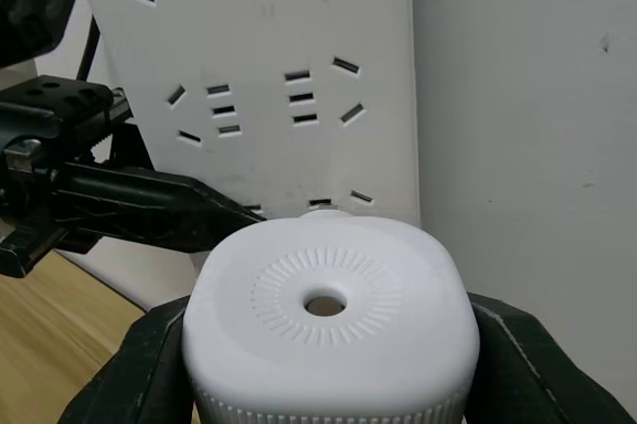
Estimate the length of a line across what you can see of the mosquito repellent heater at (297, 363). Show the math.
Real size ≈ 5.0 cm
Edge pixels: (183, 356), (473, 376)
Size in pixels = √((473 − 183)² + (376 − 356)²) = 291 px
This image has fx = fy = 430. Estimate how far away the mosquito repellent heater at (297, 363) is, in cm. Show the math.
Distance from the camera = focal length × real size ÷ size in pixels = 430 × 5.0 ÷ 291 = 7.4 cm
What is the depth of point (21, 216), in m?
0.149
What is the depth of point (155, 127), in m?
0.138
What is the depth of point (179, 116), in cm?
13.4
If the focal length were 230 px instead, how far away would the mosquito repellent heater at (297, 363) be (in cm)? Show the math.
Distance from the camera = focal length × real size ÷ size in pixels = 230 × 5.0 ÷ 291 = 4.0 cm
